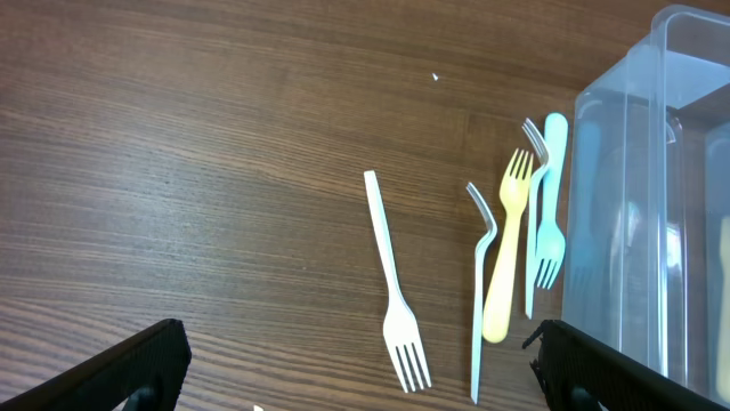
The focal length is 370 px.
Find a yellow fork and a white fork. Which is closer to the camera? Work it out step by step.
Yellow fork: at (516, 180), depth ~ 31.6 cm
White fork: at (402, 335), depth ~ 27.8 cm
Depths: 27.8 < 31.6
Closer: white fork
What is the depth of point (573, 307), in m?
0.30
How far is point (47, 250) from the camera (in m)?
0.26
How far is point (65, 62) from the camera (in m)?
0.29
